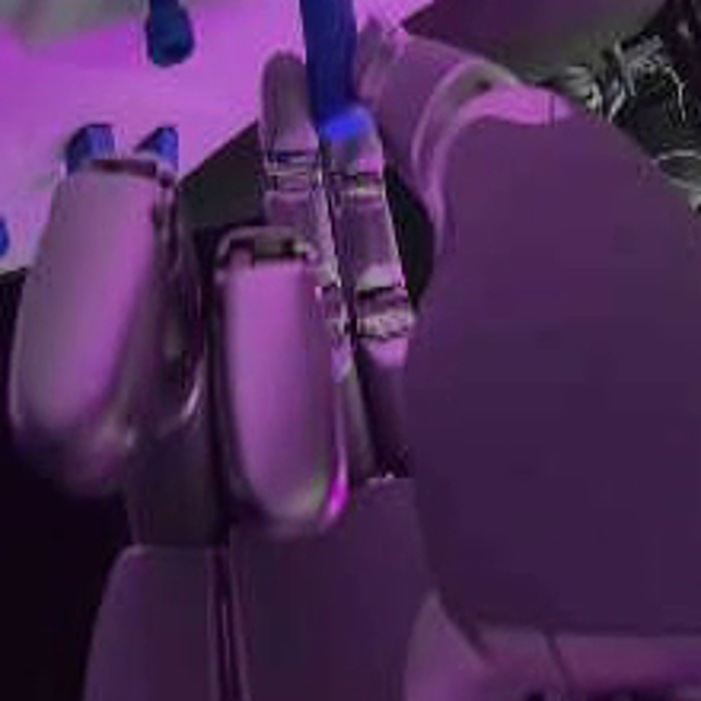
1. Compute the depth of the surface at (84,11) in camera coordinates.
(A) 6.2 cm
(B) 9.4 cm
(B) 9.4 cm
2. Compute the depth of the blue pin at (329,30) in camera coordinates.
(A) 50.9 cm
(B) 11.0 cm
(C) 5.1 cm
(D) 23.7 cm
(B) 11.0 cm
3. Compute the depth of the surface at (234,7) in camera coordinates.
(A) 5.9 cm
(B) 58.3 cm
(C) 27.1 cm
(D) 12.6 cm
(D) 12.6 cm
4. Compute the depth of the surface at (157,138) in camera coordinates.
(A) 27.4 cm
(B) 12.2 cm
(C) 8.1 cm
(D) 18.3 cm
(D) 18.3 cm
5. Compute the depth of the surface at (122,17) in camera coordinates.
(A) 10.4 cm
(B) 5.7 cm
(A) 10.4 cm
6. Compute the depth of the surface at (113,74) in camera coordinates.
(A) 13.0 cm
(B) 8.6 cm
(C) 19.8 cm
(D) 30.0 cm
(A) 13.0 cm
